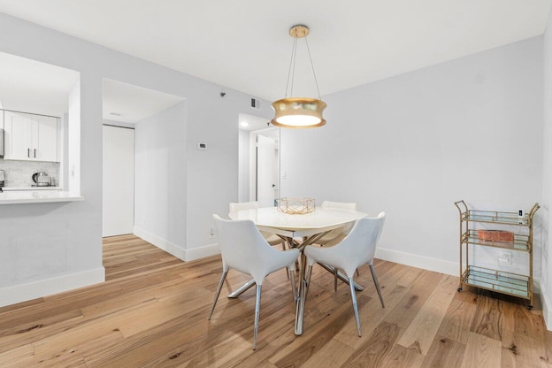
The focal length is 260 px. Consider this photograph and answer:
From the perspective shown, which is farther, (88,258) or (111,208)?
(111,208)

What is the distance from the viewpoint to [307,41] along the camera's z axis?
2.51 metres

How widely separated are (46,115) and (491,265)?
666cm

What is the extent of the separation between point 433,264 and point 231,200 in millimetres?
2716

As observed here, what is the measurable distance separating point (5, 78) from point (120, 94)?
39.9 inches

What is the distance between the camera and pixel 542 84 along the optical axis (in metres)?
2.34

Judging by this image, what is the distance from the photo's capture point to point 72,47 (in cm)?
248

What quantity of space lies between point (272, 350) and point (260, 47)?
8.72 feet

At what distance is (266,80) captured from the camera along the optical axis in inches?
137

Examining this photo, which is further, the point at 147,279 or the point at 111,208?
the point at 111,208

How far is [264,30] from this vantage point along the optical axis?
7.69 ft

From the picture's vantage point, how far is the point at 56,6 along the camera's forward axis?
2.05 m

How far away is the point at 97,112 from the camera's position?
264 centimetres

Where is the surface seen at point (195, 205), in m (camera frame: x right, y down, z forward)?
(-1.07, 0.29, 3.42)

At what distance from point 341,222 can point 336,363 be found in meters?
0.89

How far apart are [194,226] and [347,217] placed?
210 centimetres

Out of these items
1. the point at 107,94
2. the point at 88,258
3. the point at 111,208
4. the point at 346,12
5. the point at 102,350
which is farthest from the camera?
the point at 111,208

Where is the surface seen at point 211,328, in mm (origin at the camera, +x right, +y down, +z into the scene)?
(-458, 1034, 1842)

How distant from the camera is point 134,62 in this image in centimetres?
287

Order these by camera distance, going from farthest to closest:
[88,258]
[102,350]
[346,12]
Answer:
[88,258]
[346,12]
[102,350]

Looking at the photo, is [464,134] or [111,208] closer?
[464,134]

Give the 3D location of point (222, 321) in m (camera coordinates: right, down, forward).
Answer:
(-0.40, 1.03, 1.93)

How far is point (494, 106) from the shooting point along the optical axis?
2.59 metres
